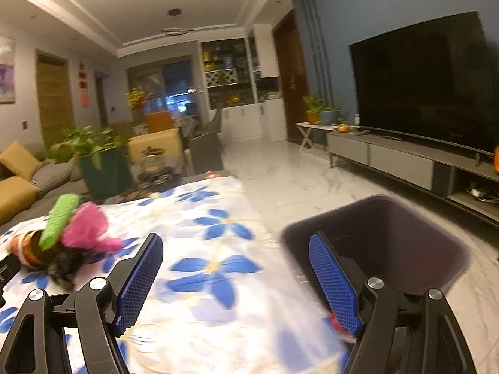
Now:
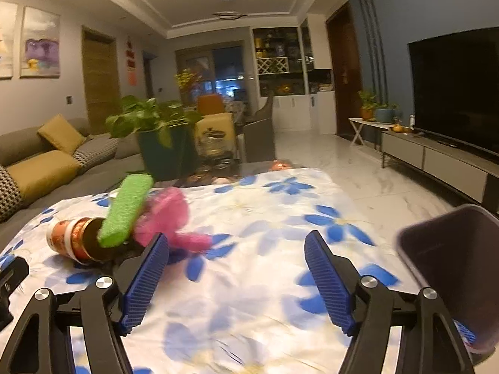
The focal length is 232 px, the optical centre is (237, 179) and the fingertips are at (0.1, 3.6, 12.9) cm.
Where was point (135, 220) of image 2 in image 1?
[62, 229]
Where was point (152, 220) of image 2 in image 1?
[74, 229]
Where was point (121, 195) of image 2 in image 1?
[55, 211]
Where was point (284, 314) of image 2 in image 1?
[154, 292]
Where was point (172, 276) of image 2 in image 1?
[93, 271]
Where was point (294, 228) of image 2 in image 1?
[182, 229]
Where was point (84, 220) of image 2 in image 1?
[30, 232]
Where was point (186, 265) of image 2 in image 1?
[103, 263]
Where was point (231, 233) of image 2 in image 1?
[138, 236]
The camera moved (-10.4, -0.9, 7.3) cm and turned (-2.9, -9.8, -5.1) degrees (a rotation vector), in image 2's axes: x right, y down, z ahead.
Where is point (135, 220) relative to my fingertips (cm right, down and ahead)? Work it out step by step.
In image 1: (62, 229)
Lens distortion: too large to triangulate
Estimated depth ≈ 24.6 cm
Right of the camera ≈ -11.7 cm
Down from the camera ≈ 4.8 cm
From the fingertips = (right, down, depth) - fingertips = (-11.7, 4.8, 24.6) - (0.1, 3.6, 12.9) = (-11.8, 1.2, 11.7) cm
Between the fingers? no
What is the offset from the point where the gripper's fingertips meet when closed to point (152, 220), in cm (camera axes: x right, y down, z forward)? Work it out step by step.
In image 1: (74, 229)
Lens distortion: too large to triangulate
Estimated depth ≈ 23.7 cm
Right of the camera ≈ -9.2 cm
Down from the camera ≈ 4.4 cm
From the fingertips = (right, down, depth) - fingertips = (-9.2, 4.4, 23.7) - (0.1, 3.6, 12.9) = (-9.3, 0.8, 10.8) cm
Between the fingers? no
